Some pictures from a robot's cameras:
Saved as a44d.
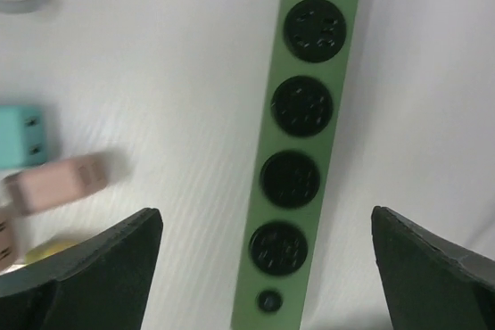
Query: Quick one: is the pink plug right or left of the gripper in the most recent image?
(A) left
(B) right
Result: A
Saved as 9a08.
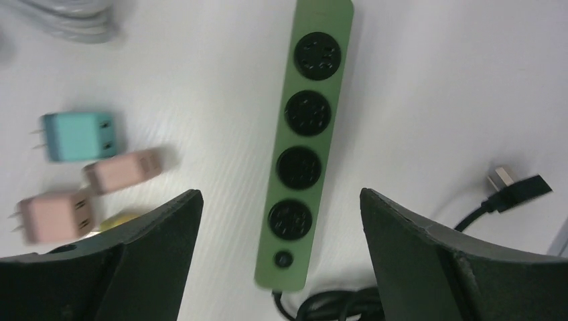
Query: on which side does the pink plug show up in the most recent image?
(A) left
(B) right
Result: A
